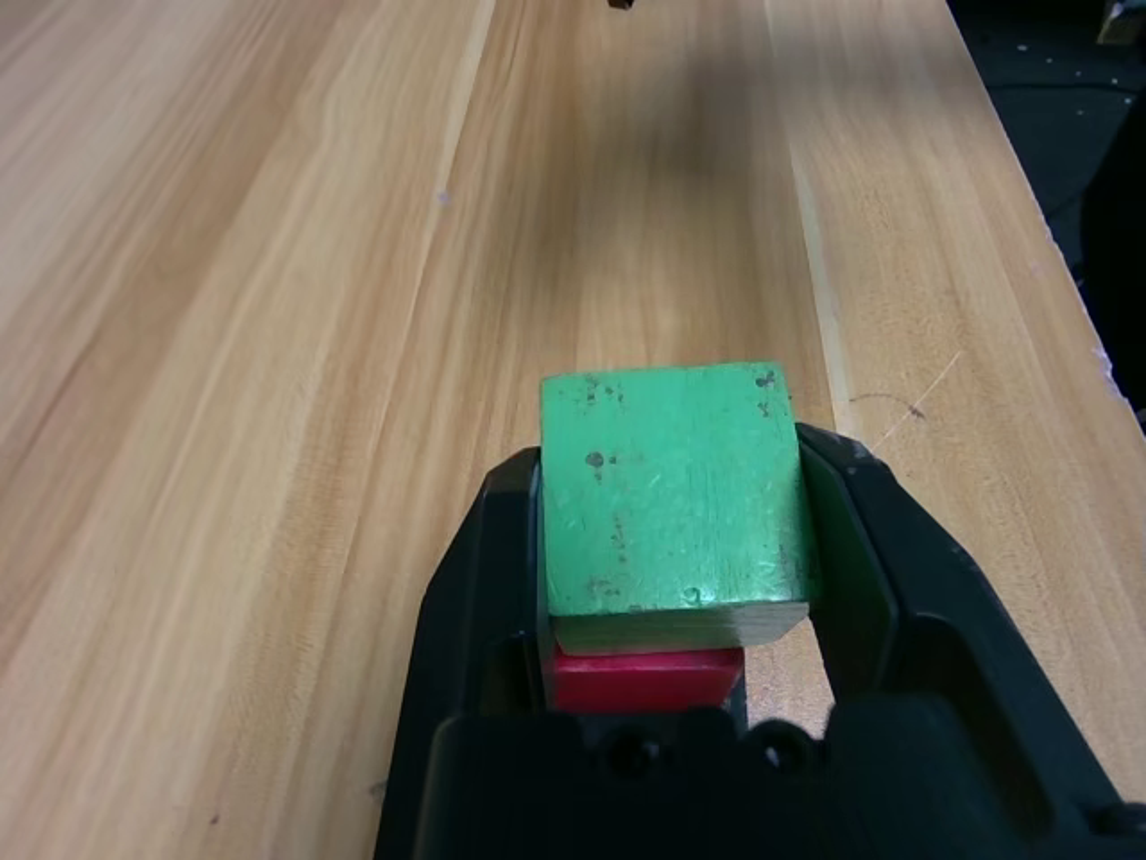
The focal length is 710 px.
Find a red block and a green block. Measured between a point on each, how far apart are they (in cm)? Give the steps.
Red block: at (686, 679), depth ≈ 13.0 cm
Green block: at (674, 506), depth ≈ 10.9 cm
Gap in the image plane ≈ 3.5 cm
Depth gap = 13.0 - 10.9 = 2.1 cm
Straight-line distance = √(gap in the image plane² + depth gap²) = √(3.5² + 2.1²) = 4.1 cm
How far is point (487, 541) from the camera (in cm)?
9.8
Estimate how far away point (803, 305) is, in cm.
24.1
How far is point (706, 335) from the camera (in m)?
0.234
